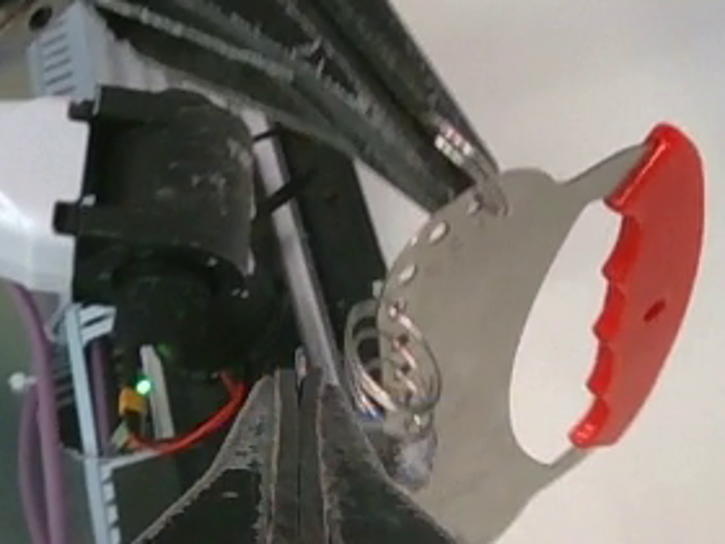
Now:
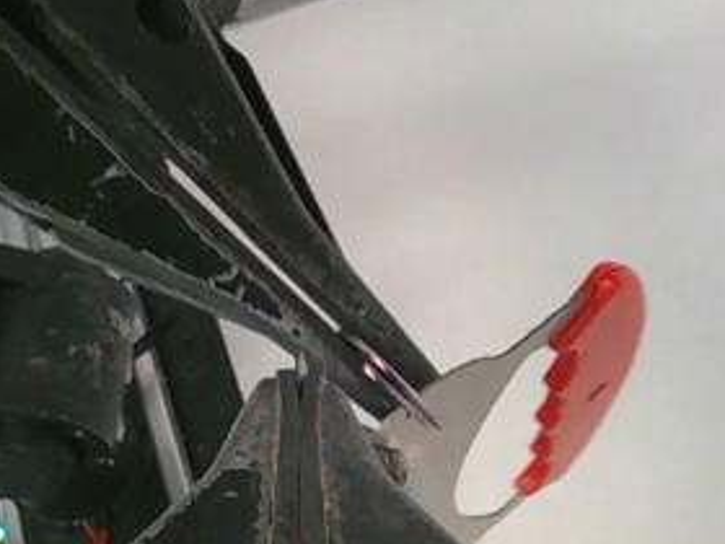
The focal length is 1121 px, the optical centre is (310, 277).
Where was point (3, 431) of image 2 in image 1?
[138, 267]
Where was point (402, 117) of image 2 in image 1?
out of view
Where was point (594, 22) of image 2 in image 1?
out of view
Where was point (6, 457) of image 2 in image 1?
[142, 293]
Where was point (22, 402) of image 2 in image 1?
[152, 233]
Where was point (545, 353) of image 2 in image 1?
moved
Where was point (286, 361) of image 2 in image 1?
[427, 215]
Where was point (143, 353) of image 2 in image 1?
[284, 210]
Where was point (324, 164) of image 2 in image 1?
[470, 12]
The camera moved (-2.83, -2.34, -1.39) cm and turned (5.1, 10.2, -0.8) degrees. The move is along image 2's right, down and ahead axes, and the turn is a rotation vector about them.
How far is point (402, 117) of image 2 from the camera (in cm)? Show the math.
Same point in image 1: out of view, so can't triangulate
Depth by eye ≈ 62.7 cm
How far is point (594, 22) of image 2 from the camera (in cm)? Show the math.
Same point in image 1: out of view, so can't triangulate
Depth by eye ≈ 64.4 cm
